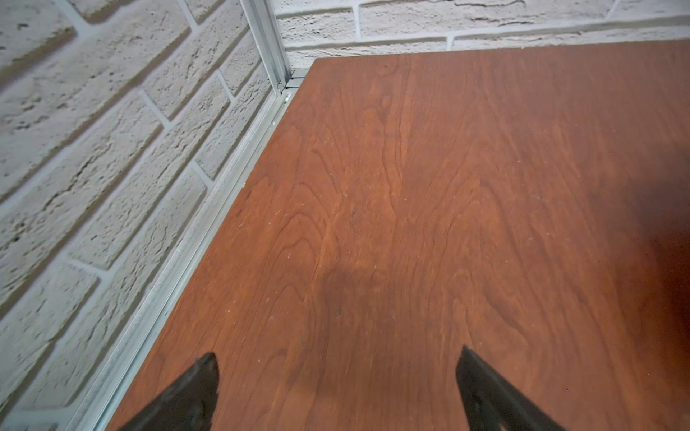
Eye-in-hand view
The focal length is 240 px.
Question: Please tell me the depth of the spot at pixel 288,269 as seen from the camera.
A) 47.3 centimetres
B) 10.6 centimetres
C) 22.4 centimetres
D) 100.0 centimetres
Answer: C)

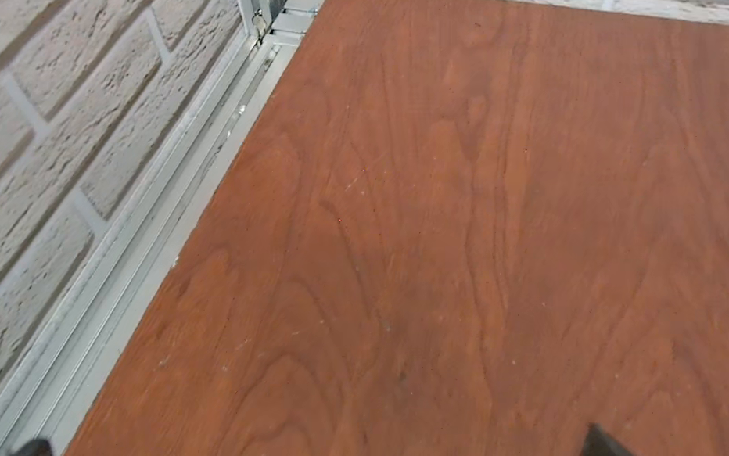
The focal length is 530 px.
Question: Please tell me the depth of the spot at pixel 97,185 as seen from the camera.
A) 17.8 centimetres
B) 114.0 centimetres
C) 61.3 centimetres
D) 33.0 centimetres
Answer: D)

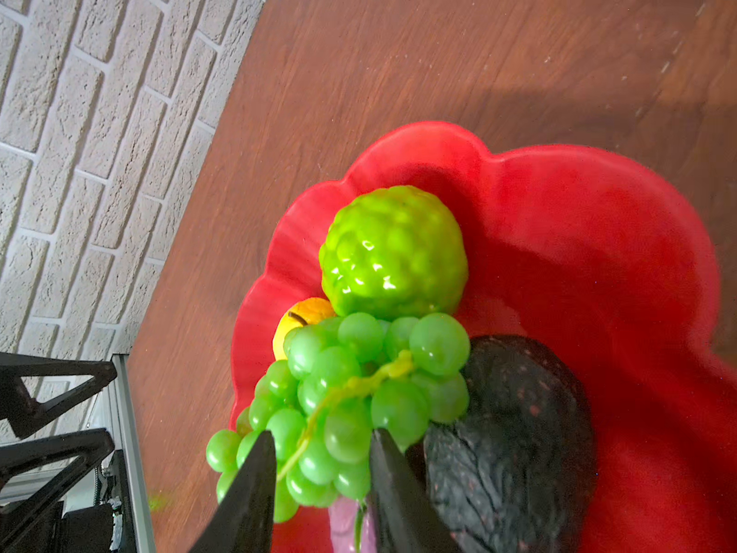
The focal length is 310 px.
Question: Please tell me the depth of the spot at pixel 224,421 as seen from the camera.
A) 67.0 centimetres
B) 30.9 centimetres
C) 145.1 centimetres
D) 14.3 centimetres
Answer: B)

